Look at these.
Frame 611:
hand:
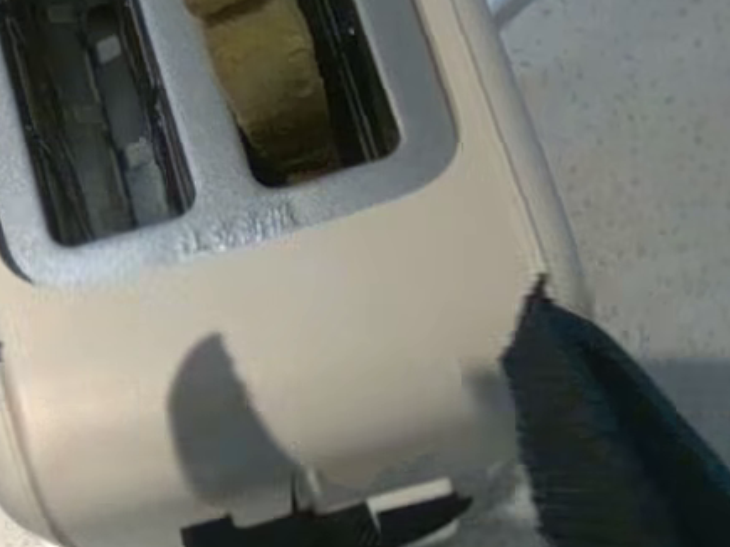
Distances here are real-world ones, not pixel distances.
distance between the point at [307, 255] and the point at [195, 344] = 2.5 centimetres.
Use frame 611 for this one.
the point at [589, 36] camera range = 42.1 centimetres.
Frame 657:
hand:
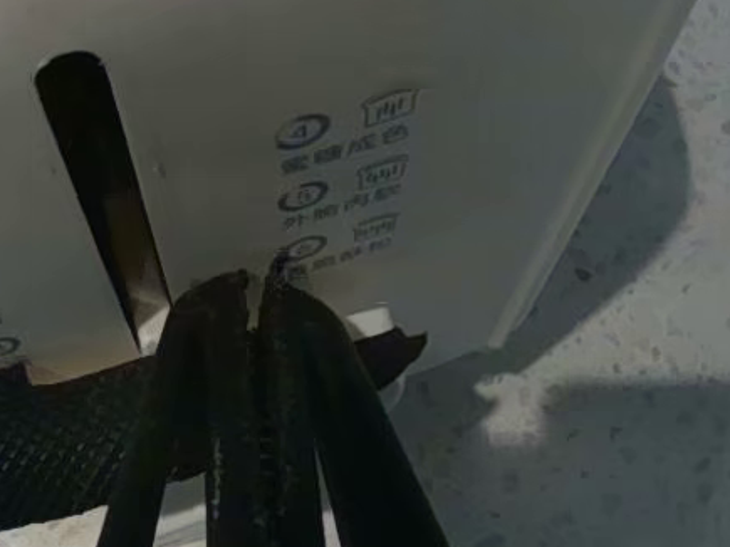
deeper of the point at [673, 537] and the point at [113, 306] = The point at [673, 537].
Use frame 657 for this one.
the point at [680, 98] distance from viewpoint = 25.3 centimetres.
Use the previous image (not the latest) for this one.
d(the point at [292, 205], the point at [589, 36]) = 25.6 centimetres.
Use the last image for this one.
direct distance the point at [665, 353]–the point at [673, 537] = 3.7 centimetres.
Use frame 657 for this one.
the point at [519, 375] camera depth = 22.8 centimetres.
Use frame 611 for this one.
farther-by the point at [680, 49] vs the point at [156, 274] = 23.8 centimetres.
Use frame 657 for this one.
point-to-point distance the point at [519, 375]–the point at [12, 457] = 11.9 centimetres.
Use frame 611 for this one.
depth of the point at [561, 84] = 41.4 centimetres.
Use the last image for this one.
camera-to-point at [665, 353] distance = 23.2 centimetres.
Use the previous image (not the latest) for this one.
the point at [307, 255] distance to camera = 19.1 centimetres.
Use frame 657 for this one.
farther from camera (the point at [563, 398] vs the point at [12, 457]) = The point at [563, 398].
